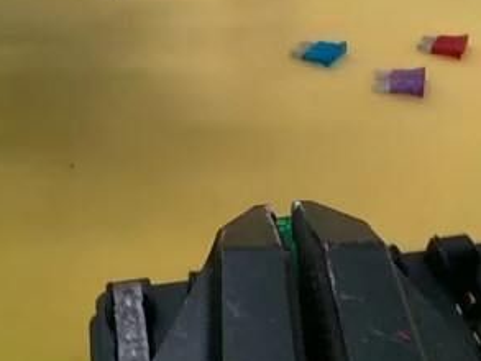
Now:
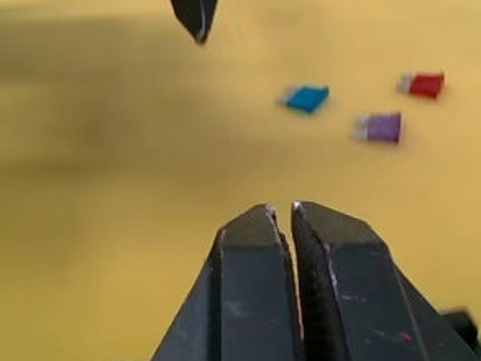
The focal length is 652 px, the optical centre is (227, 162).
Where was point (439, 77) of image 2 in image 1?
[462, 39]
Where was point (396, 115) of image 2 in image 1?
[419, 71]
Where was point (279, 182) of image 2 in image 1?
[296, 129]
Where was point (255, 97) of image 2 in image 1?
[267, 51]
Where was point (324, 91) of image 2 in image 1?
[341, 45]
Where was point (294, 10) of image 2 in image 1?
out of view
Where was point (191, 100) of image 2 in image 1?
[199, 50]
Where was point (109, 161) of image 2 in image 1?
[110, 102]
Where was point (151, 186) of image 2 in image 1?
[157, 127]
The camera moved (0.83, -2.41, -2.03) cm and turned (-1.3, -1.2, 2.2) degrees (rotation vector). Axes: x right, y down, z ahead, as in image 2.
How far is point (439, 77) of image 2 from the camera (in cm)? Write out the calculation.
In image 1: (462, 39)
Lens distortion: small
Without the rotation = (462, 39) rotated by (1.3, 1.2, -2.2) degrees = (473, 13)
Disparity in y = 13 - 77 = -64 px
Pixels from centre = 13 - 162 = -149 px
Depth = (focal length * move down - pixels from centre * move ahead) / disparity = (652 * (-2.41) - (-149) * (-2.03)) / (-64) = (-1571.32 - 302.47) / (-64) = -1873.79 / (-64) = 29.3 cm
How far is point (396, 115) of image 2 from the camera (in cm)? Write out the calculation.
In image 1: (419, 71)
Lens distortion: small
Without the rotation = (419, 71) rotated by (1.3, 1.2, -2.2) degrees = (431, 48)
Disparity in y = 48 - 115 = -67 px
Pixels from centre = 48 - 162 = -114 px
Depth = (focal length * move down - pixels from centre * move ahead) / disparity = (652 * (-2.41) - (-114) * (-2.03)) / (-67) = (-1571.32 - 231.42) / (-67) = -1802.74 / (-67) = 26.9 cm
